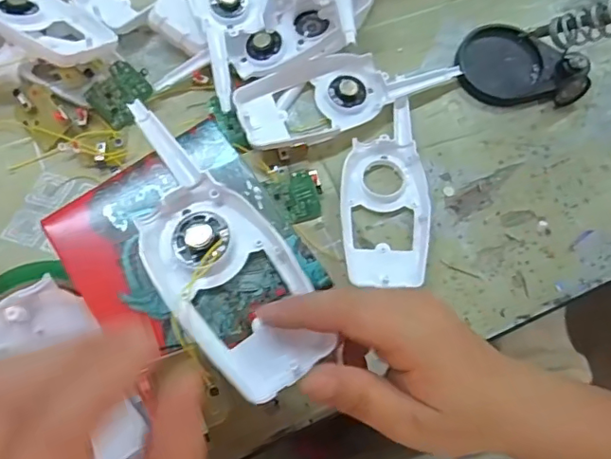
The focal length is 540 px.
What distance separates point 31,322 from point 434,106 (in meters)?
0.304

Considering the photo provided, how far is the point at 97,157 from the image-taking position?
0.382 m

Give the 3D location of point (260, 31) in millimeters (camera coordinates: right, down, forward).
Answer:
(-34, -147, 400)

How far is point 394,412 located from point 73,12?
364 millimetres

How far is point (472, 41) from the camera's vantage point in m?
0.418

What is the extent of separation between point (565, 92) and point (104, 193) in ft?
1.078

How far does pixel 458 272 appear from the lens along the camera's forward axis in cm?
36.7

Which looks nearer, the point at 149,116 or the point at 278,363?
the point at 278,363

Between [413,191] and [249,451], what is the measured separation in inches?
8.02

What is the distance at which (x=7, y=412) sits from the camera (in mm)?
146

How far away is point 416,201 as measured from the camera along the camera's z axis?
1.243 feet

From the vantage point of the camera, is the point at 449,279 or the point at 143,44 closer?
the point at 449,279

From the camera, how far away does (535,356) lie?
1.573 ft

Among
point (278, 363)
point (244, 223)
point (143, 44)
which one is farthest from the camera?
point (143, 44)

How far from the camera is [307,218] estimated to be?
0.375 metres

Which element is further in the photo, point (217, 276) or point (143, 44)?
point (143, 44)

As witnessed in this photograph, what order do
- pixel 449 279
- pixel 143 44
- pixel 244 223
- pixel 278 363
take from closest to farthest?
pixel 278 363, pixel 244 223, pixel 449 279, pixel 143 44

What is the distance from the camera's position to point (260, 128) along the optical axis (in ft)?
1.268

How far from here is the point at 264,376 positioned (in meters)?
0.242

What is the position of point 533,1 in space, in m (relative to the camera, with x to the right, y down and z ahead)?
(0.184, -0.184, 0.436)

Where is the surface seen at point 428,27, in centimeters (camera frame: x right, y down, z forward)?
(9.8, -16.2, 43.1)

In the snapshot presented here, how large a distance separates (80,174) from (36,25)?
118 millimetres

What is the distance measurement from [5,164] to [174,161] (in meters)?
0.189
